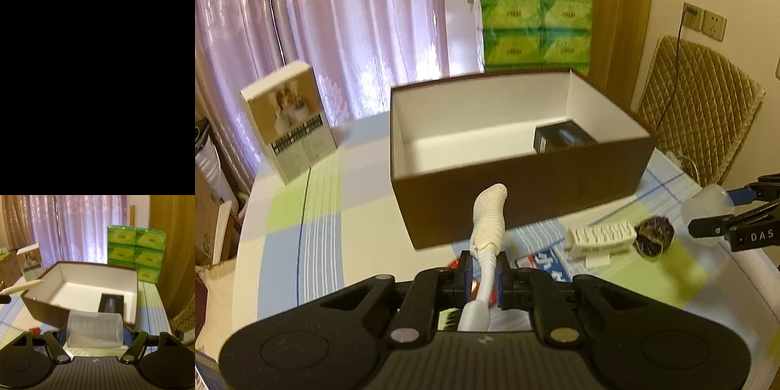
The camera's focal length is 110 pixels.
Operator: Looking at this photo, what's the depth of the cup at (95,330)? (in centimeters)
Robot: Approximately 12 centimeters.
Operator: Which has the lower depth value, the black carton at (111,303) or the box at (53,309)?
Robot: The box.
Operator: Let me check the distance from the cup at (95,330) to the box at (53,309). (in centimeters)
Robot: Approximately 18 centimeters.
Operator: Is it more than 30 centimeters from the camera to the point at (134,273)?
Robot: Yes.
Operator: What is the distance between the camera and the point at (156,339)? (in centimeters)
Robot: Approximately 8 centimeters.
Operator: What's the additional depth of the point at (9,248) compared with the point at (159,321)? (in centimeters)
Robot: Approximately 72 centimeters.
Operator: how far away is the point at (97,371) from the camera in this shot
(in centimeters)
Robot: Approximately 5 centimeters.
